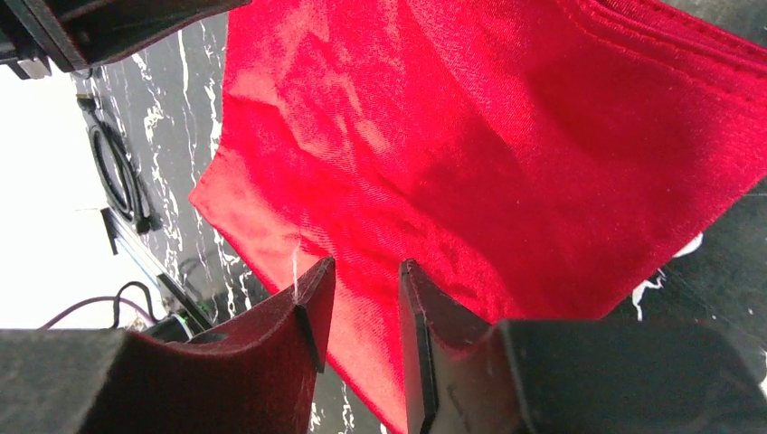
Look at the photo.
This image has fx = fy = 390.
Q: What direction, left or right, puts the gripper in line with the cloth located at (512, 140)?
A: Right.
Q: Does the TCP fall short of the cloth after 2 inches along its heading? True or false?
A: False.
